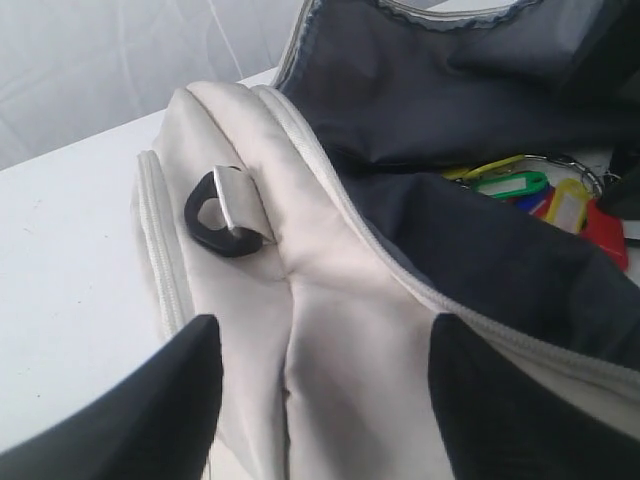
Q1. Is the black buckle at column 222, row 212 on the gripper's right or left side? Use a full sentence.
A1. The side of the gripper that the black buckle at column 222, row 212 is on is the left.

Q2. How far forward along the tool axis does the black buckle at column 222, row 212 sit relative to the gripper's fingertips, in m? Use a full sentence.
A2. The along-axis distance from the fingertips to the black buckle at column 222, row 212 works out to 0.089 m.

